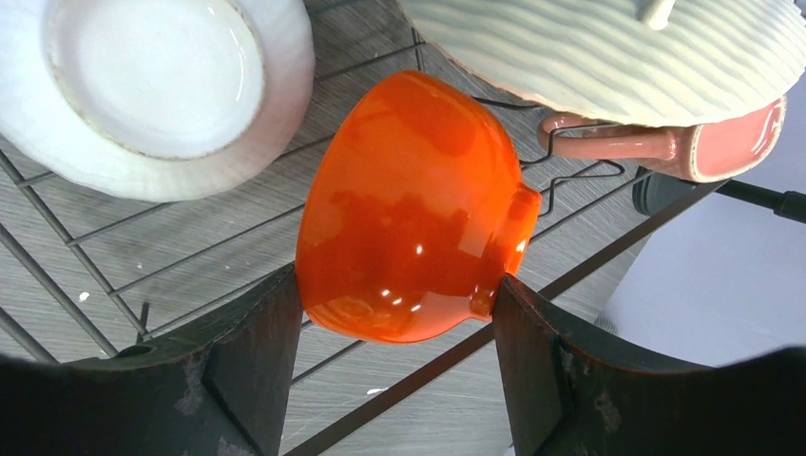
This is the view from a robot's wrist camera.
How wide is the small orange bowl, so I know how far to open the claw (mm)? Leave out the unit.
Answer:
71
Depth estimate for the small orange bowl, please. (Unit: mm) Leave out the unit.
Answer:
116
